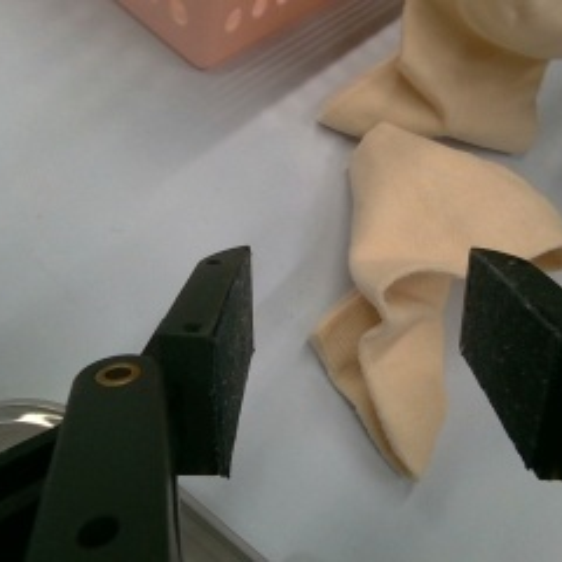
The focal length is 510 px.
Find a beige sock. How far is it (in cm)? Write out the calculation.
Location: (441, 204)
Endpoints: (335, 385), (494, 164)
Size in the image = √((494 − 335)² + (385 − 164)²) = 272 px
True size ≈ 9.6 cm
Depth = focal length × true size ÷ size in the image = 510 × 9.6 ÷ 272 = 18.0 cm
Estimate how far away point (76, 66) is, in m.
0.19
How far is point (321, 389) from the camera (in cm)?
16.5
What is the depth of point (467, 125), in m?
0.21
